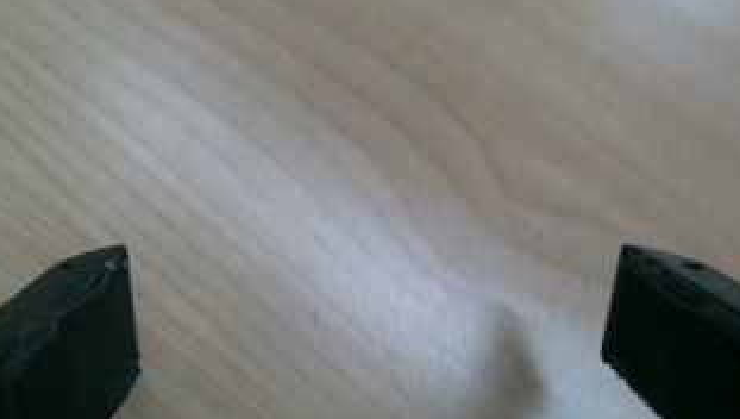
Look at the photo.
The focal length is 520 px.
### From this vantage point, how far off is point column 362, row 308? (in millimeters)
119 mm

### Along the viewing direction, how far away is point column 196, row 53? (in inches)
5.5 in

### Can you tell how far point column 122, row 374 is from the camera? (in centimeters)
8.0 cm

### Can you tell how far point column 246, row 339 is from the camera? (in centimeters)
11.3 cm

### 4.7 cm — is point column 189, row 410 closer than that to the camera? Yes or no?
no

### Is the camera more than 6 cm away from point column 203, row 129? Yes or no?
yes

